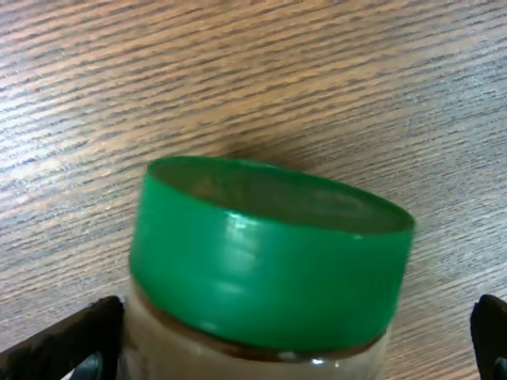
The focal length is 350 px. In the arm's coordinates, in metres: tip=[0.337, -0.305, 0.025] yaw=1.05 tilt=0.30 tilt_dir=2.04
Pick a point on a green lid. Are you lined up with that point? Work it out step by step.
Green lid: at (271, 249)
Where the gripper would land: (298, 315)
Offset right in the image ≈ -0.009 m
Offset up in the image ≈ 0.027 m
Image right, in the arm's axes = (cos(yaw), sin(yaw)) = (cos(1.05), sin(1.05)) = (0.498, 0.867)
Image up, in the arm's axes = (-sin(yaw), cos(yaw)) = (-0.867, 0.498)
Move = offset right × image right + offset up × image up = -0.009 × (0.498, 0.867) + 0.027 × (-0.867, 0.498) = (-0.028, 0.006) m
New position = tip + move = (0.337, -0.305) + (-0.028, 0.006) = (0.309, -0.299) m
Distance to move = √((-0.028)² + 0.006²) = 0.029 m
Lined up (within 0.02 m)? 0.029 ≥ 0.02, so no
